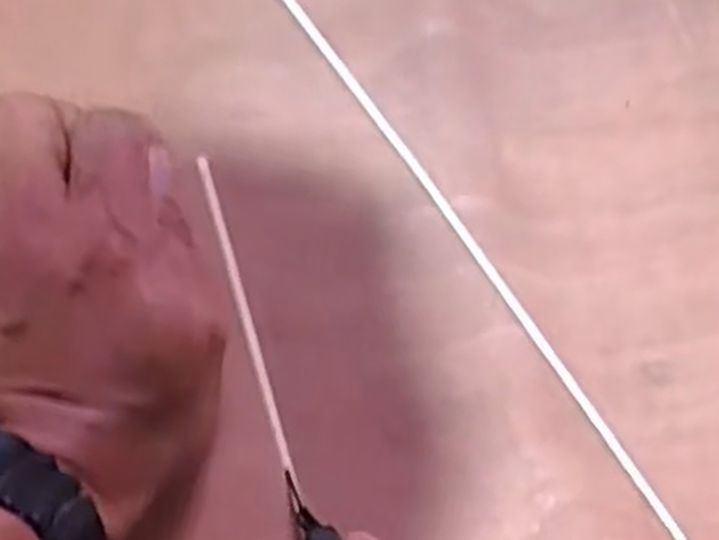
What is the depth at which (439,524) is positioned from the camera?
368mm

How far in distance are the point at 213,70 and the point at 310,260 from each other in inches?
3.19

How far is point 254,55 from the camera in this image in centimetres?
39.2

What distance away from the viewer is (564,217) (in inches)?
15.37

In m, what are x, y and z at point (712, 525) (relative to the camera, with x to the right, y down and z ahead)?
(0.133, 0.097, 0.370)

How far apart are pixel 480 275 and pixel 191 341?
11.6 cm

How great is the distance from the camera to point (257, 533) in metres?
0.346

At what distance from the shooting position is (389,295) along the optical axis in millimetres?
377

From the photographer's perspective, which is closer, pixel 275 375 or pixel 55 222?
pixel 55 222

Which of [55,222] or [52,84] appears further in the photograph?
[52,84]

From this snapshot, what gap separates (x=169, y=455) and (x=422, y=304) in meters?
0.111

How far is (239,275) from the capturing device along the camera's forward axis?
1.230 feet

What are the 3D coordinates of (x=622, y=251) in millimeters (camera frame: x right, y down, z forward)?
(102, -7, 388)

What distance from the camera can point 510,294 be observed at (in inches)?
14.95

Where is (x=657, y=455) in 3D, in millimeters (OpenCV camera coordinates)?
(113, 70, 375)

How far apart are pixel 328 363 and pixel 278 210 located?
0.197ft

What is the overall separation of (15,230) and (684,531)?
0.842ft

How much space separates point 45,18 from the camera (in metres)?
0.387

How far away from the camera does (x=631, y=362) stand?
38.1cm

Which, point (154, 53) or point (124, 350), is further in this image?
point (154, 53)

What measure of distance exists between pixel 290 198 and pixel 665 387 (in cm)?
15.9
